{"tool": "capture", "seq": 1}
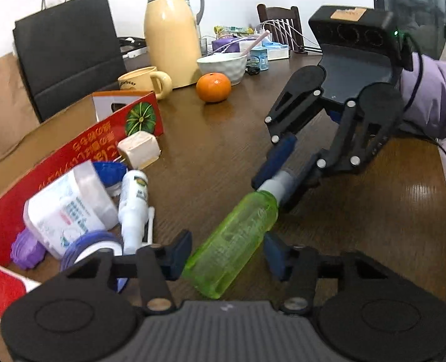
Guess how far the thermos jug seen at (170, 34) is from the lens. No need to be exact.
About 47 cm.
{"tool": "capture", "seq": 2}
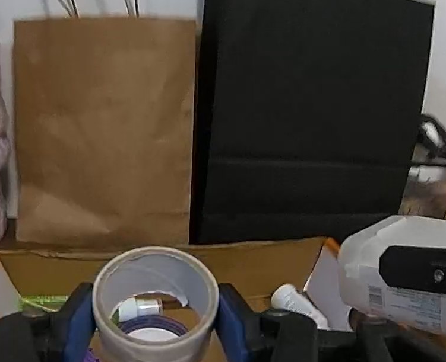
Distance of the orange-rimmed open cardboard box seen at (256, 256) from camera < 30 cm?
No
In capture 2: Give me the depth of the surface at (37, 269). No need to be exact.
Approximately 37 cm.
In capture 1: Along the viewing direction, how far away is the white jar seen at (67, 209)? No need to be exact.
16 cm, roughly.
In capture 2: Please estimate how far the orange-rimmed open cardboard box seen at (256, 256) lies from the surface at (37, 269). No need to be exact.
Just about 21 cm.
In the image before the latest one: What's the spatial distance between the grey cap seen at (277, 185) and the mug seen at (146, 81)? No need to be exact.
Somewhere around 41 cm.
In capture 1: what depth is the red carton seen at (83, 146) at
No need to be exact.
Close to 25 cm.
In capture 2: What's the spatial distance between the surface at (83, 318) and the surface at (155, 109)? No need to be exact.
About 37 cm, straight-line.
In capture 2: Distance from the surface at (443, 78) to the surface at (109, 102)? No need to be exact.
It comes to 49 cm.
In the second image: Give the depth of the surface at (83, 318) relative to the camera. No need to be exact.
Roughly 12 cm from the viewpoint.
